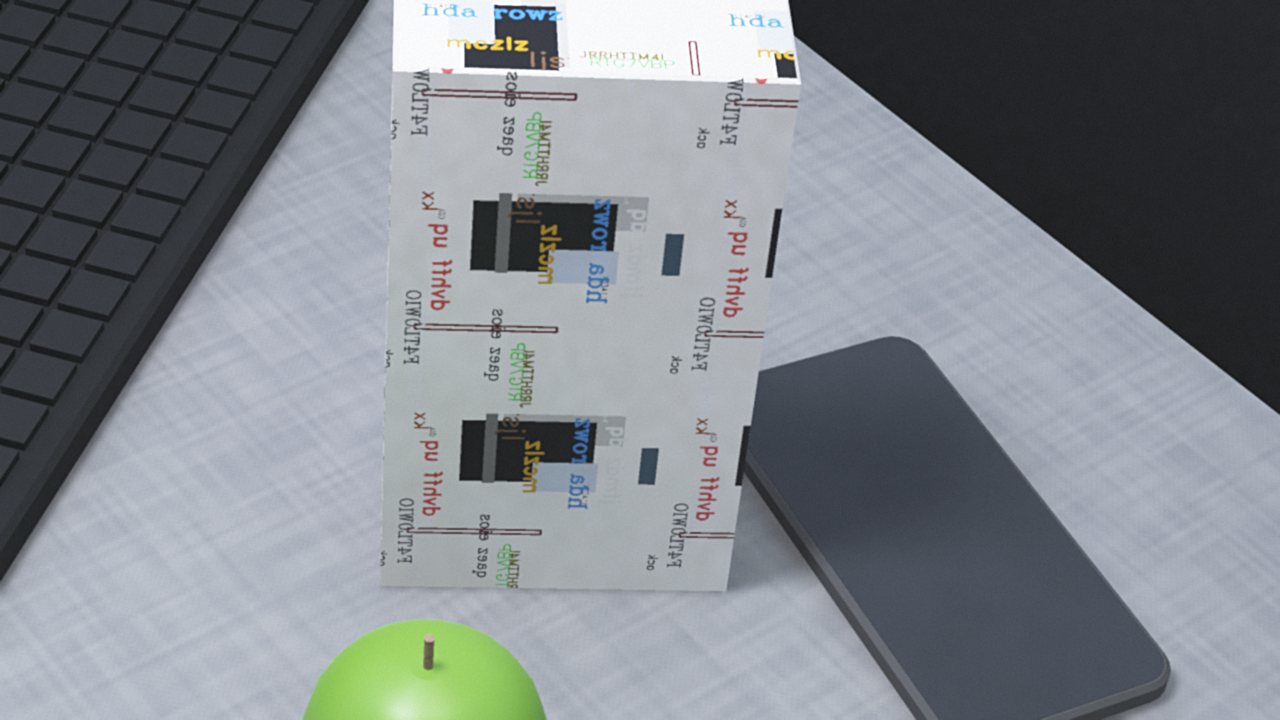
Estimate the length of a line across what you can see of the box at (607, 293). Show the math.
Real size ≈ 9.6 cm
Edge pixels: (387, 288), (768, 297)
Apparent size = √((768 − 387)² + (297 − 288)²) = 381 px
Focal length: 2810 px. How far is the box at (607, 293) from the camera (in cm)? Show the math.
Distance from the camera = focal length × real size ÷ apparent size = 2810 × 9.6 ÷ 381 = 70.8 cm
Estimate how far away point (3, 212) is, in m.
0.85
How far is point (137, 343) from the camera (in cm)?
82.1
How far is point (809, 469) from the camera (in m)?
0.81
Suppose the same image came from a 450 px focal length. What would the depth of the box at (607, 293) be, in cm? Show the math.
Distance from the camera = focal length × real size ÷ apparent size = 450 × 9.6 ÷ 381 = 11.3 cm
